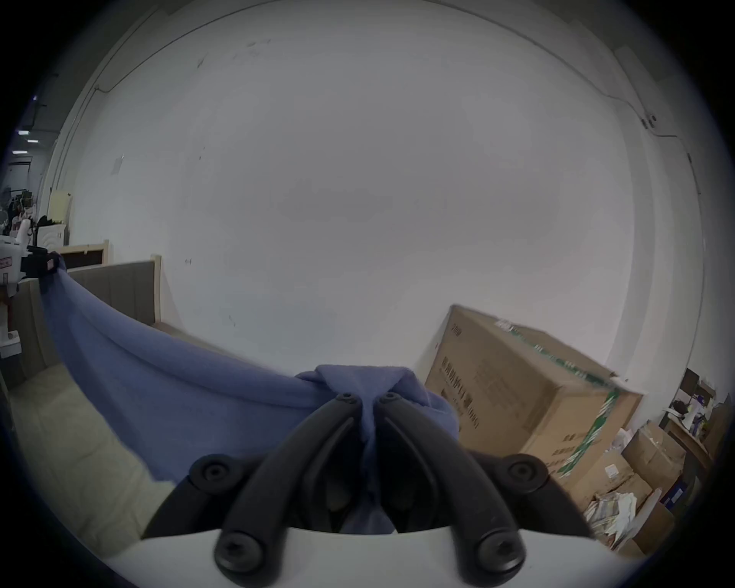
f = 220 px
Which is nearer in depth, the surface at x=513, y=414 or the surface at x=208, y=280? The surface at x=513, y=414, I think.
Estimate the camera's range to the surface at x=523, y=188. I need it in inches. Estimated at 27.8 in.
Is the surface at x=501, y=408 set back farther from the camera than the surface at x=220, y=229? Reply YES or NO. NO
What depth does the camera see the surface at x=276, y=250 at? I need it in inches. It's roughly 33.0 in from the lens.
